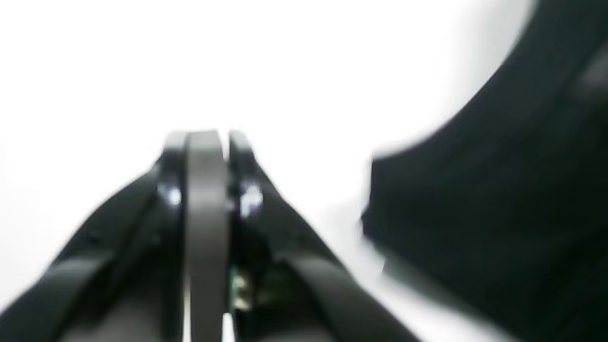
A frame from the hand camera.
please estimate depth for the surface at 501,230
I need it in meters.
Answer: Somewhere near 0.241 meters.
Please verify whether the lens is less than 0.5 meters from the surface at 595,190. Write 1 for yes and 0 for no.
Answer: 1
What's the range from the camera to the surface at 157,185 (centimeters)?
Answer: Maybe 9.6 centimeters.
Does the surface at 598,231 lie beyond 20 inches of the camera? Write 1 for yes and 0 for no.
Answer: 0
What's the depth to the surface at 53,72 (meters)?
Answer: That's 0.389 meters.
